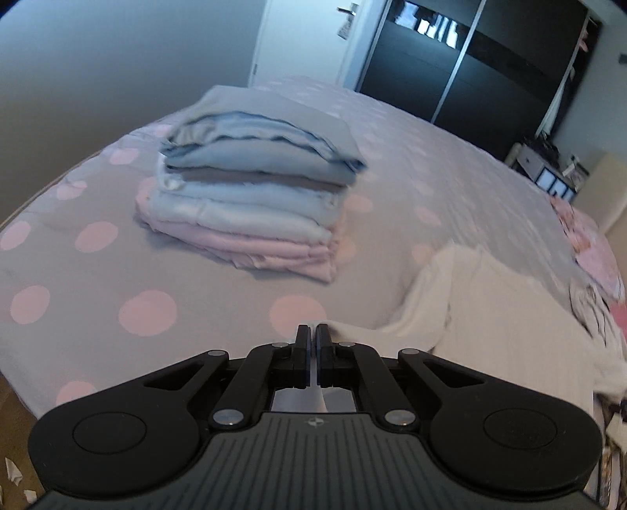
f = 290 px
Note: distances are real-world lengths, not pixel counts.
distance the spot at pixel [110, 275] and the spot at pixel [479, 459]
41.0 cm
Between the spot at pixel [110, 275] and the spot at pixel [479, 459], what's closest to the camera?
the spot at pixel [479, 459]
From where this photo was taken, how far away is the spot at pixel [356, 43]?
188.0 cm
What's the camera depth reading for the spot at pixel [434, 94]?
201.0 cm
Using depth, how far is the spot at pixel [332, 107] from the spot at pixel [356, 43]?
148.0 cm
